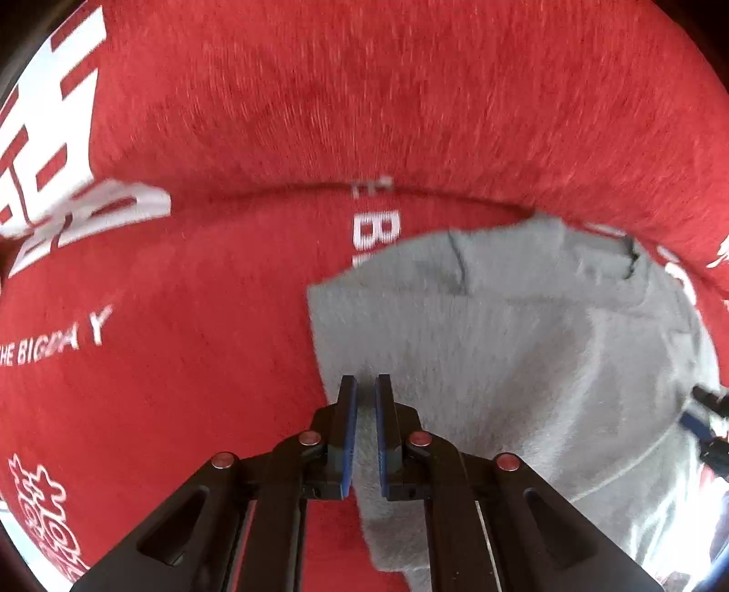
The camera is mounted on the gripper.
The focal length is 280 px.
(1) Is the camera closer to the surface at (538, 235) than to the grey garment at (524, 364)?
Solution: no
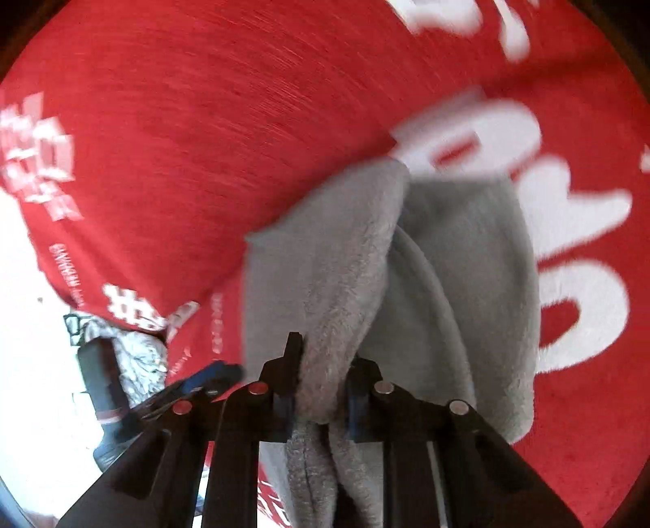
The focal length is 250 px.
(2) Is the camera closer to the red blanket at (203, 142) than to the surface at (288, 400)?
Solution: no
